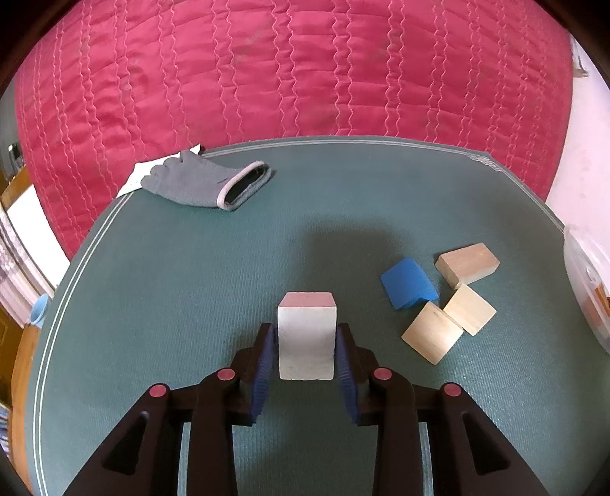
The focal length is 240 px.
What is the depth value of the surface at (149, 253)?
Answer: 18.8 cm.
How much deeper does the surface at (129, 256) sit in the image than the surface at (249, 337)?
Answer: 5.2 cm.
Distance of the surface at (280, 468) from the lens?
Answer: 8.4 cm.
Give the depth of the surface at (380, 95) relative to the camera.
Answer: 33.7 cm.
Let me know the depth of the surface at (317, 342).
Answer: 11.1 cm.
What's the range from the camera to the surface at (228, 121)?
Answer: 34.0 cm.
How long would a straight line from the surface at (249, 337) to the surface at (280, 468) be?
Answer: 8.0 cm.
